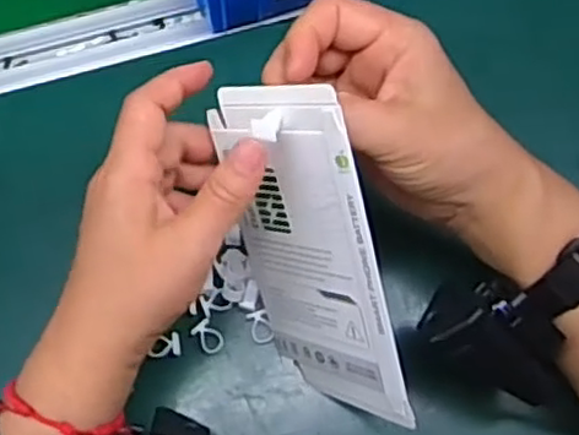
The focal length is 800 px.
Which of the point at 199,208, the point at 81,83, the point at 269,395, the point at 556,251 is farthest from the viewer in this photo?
the point at 81,83

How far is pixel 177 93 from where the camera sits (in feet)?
1.21

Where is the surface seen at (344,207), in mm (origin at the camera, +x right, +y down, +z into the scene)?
(23, -4, 343)

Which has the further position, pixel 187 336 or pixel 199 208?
pixel 187 336

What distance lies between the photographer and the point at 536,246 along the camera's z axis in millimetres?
367

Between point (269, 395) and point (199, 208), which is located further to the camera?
point (269, 395)

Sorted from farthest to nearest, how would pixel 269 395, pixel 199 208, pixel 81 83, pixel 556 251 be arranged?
pixel 81 83 > pixel 269 395 > pixel 556 251 > pixel 199 208

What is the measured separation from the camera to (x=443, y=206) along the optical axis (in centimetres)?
37.2

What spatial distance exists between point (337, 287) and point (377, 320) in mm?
25

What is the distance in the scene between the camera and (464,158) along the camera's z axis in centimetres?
34.8

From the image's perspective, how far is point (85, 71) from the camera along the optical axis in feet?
1.61

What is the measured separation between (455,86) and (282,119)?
0.257ft

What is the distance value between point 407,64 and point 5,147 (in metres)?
0.26

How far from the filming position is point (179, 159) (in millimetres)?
392

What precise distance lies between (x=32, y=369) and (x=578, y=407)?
271 mm

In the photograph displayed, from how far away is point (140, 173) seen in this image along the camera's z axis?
34.6 centimetres

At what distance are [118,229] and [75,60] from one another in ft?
0.67

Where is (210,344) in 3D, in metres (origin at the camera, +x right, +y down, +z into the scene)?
(-0.044, 0.070, 0.436)

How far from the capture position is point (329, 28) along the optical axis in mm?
351

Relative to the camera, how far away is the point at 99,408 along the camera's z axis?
344mm

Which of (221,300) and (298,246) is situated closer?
(298,246)

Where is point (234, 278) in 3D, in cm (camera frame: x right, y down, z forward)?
(-3.1, 3.4, 44.1)

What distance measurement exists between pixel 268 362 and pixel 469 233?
13.5 cm
